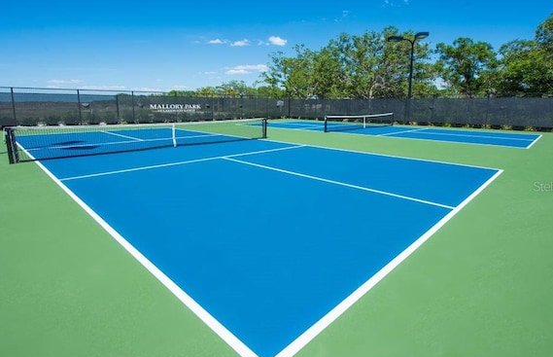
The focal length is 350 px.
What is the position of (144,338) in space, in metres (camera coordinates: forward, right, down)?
(2.80, -1.06, 1.28)

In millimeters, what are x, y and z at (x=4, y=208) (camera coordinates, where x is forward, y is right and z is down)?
(6249, -4807, 533)

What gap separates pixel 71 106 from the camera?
24.2m

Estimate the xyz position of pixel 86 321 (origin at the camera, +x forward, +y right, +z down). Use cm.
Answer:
(303, -165, 124)

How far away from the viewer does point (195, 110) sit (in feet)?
96.1

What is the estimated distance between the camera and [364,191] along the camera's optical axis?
728cm

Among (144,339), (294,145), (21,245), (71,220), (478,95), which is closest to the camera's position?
(144,339)

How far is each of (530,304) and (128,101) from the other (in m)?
27.7

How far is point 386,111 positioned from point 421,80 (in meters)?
16.3

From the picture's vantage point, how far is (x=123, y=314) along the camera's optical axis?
311 cm

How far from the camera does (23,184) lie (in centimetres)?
801

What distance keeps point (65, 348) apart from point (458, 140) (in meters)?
17.8

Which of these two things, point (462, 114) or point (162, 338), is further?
point (462, 114)

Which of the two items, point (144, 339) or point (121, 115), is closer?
point (144, 339)

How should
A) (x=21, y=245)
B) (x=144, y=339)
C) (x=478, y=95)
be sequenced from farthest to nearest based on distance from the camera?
1. (x=478, y=95)
2. (x=21, y=245)
3. (x=144, y=339)

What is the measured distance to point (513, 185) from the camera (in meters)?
7.92

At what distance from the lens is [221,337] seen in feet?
9.22

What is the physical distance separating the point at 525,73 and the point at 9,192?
1285 inches

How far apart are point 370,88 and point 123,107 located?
87.7 feet

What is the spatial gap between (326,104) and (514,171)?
23447 millimetres

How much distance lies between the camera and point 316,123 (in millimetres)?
28607

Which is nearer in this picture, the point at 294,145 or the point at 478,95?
the point at 294,145

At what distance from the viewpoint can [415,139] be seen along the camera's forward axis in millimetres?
17010
